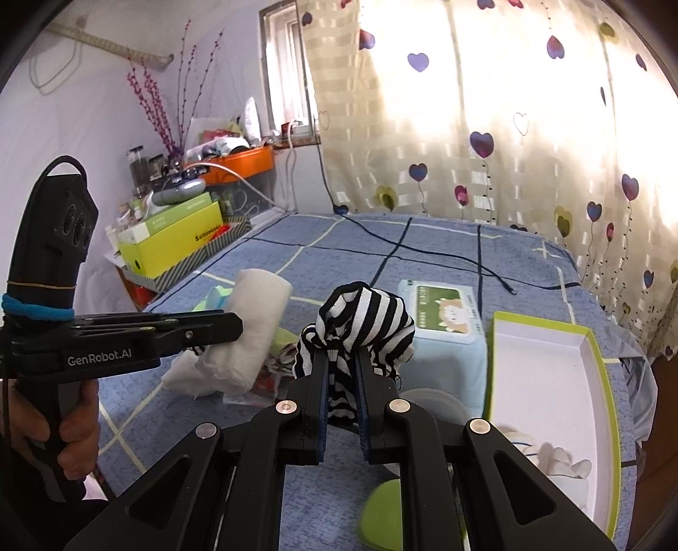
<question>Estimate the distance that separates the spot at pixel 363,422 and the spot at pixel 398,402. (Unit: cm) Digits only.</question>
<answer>1.4</answer>
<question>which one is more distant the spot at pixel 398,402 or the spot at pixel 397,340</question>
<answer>spot at pixel 397,340</answer>
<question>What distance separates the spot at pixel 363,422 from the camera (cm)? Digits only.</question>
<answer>7.6</answer>
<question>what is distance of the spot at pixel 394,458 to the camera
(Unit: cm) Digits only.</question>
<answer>6.7</answer>
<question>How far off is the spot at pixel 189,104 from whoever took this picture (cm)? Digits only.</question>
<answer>67.7</answer>
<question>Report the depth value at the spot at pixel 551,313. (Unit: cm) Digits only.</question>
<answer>29.4</answer>
